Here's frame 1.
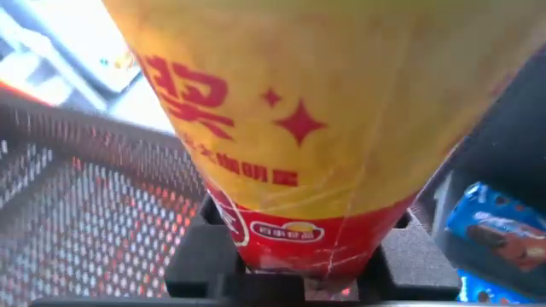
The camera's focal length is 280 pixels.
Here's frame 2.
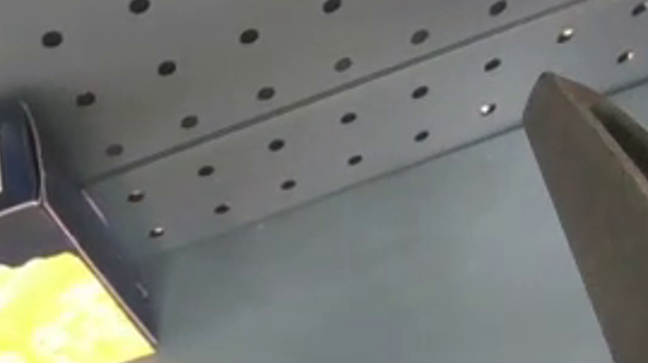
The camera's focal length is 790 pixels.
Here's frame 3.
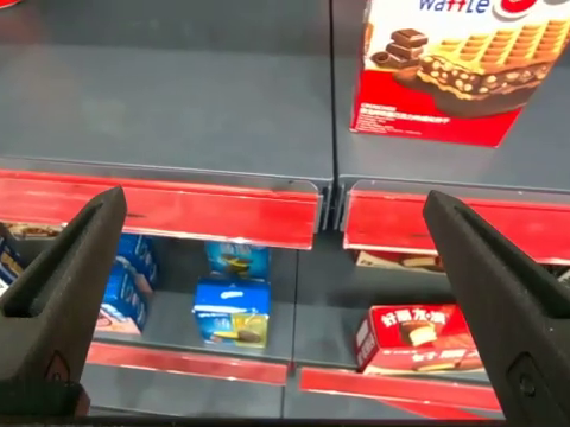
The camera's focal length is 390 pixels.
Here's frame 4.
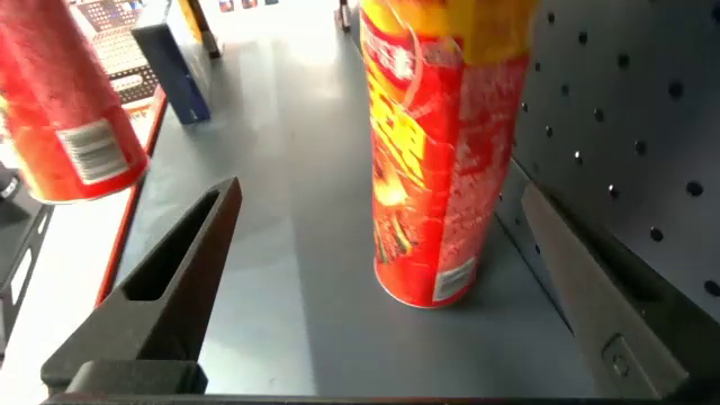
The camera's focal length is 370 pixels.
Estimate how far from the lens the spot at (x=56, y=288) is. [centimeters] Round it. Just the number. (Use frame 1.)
27
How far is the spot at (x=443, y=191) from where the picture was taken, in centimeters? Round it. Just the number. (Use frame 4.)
15
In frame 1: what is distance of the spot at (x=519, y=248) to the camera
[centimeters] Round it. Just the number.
38
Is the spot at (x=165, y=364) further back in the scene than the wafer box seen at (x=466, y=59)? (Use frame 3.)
yep
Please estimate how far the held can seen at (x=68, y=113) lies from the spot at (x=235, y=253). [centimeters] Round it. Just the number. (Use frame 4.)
14
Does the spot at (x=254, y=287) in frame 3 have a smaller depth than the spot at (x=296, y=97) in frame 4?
nope
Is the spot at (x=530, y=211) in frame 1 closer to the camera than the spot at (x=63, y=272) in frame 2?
nope
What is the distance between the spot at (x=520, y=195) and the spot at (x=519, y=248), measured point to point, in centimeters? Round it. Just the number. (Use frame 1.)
8
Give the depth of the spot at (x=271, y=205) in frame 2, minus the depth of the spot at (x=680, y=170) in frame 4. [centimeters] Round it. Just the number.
17
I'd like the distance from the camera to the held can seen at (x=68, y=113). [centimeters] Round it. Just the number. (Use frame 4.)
22
